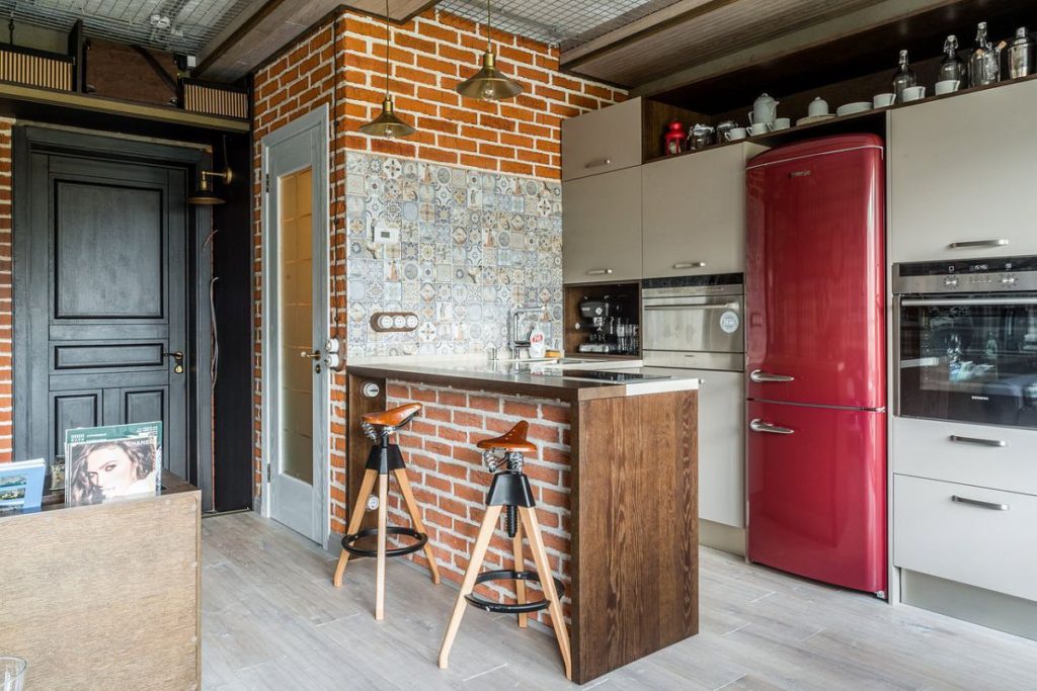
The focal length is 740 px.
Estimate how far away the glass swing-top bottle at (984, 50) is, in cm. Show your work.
Endpoints: (984, 21), (983, 86)
True size ≈ 25.2 cm
Size in the image = √((984 - 983)² + (86 - 21)²) = 65 px
Depth = focal length · true size / size in the image = 740 · 25.2 / 65 = 286.9 cm
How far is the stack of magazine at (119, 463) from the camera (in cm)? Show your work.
Endpoints: (65, 463), (161, 463)
True size ≈ 23.8 cm
Size in the image = 161 - 65 = 96 px
Depth = focal length · true size / size in the image = 740 · 23.8 / 96 = 183.5 cm
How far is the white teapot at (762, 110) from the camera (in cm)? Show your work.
Endpoints: (764, 92), (764, 123)
True size ≈ 15.5 cm
Size in the image = 123 - 92 = 31 px
Depth = focal length · true size / size in the image = 740 · 15.5 / 31 = 370.0 cm
